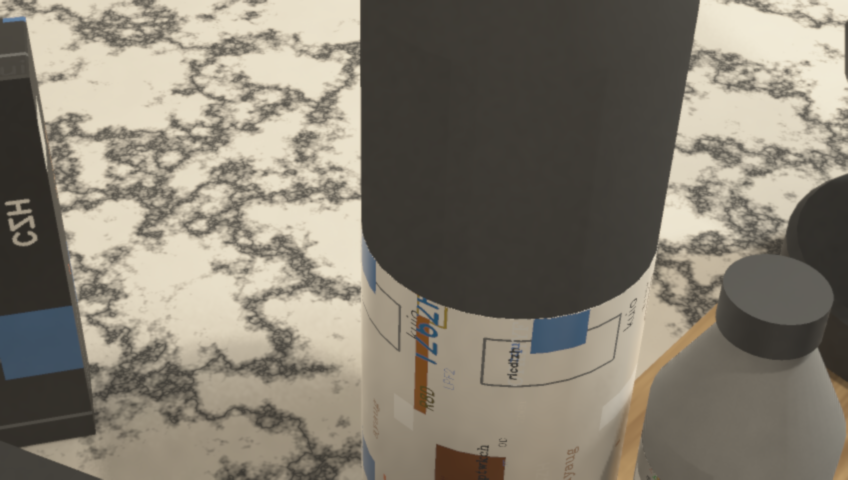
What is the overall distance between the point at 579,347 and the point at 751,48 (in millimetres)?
464

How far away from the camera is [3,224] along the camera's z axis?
45.5 centimetres

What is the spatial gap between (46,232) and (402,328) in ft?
0.509

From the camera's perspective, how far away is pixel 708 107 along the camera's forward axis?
731 mm

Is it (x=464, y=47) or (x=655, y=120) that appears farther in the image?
(x=655, y=120)

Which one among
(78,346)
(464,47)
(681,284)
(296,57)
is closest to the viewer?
(464,47)

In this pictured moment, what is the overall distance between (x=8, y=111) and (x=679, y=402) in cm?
23.2

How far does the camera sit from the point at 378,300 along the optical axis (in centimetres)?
38.2

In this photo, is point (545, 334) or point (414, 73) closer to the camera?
point (414, 73)

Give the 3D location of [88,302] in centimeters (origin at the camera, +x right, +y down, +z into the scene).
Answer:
(-15.0, 2.8, 59.1)

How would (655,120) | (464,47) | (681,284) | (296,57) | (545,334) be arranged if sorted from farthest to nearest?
(296,57)
(681,284)
(545,334)
(655,120)
(464,47)

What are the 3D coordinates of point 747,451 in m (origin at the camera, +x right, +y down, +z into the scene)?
(0.091, 0.059, 0.370)

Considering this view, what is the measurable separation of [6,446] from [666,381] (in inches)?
7.46

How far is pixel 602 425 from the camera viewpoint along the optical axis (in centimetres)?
39.9

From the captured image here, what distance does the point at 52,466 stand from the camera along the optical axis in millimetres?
357

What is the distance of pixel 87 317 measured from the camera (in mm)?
583

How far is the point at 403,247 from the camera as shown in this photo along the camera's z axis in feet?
1.174

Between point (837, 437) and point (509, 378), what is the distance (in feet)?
0.320

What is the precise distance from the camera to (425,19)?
31.5 centimetres

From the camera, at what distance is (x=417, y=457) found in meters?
0.403

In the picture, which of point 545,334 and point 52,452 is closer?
point 545,334

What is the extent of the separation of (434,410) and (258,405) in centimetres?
17.4

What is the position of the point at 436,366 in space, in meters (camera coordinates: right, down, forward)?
(0.004, 0.036, 0.375)
